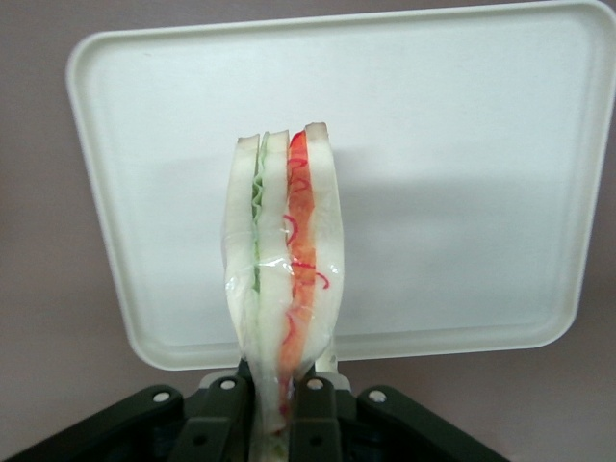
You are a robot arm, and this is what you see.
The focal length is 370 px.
[request] Pixel x=109, y=212 to pixel x=380, y=225, how far in meters? No need to be exact. Digits only.
[reply] 0.21
[request] which is deeper pixel x=4, y=233 or pixel x=293, y=283
[reply] pixel x=4, y=233
[request] Camera-to-pixel x=380, y=225 range in meters? No need to be exact. Digits only.
[reply] 0.30
[request] Depth to pixel x=185, y=429, please. Measure in meters. No need to be exact. Digits only.
[reply] 0.09
